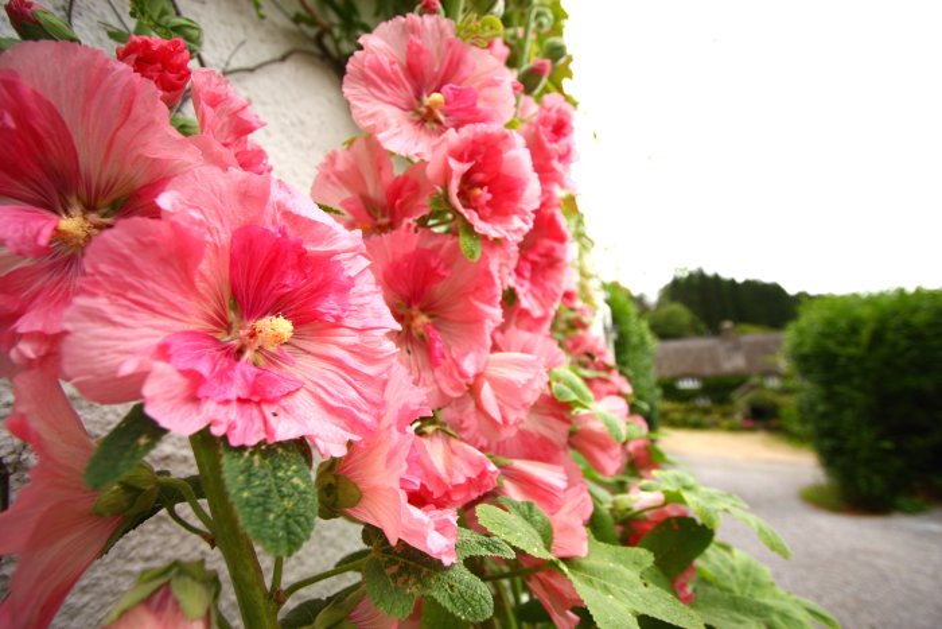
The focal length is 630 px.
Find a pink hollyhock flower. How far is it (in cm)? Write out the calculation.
Position in the image: (236, 317)
Opposite edges: (82, 282), (394, 357)
Apparent size = sqrt((394 - 82)^2 + (357 - 282)^2) = 321 px
Real size ≈ 10.5 cm
Distance from the camera = focal length * real size / apparent size = 630 * 10.5 / 321 = 20.6 cm
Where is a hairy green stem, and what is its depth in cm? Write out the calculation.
Position in the image: (323, 577)
Opposite edges: (284, 591), (368, 558)
Apparent size = sqrt((368 - 284)^2 + (591 - 558)^2) = 90 px
Real size ≈ 3.2 cm
Distance from the camera = focal length * real size / apparent size = 630 * 3.2 / 90 = 22.4 cm
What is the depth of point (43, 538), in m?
0.202
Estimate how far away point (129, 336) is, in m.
0.195
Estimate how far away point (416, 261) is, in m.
0.270
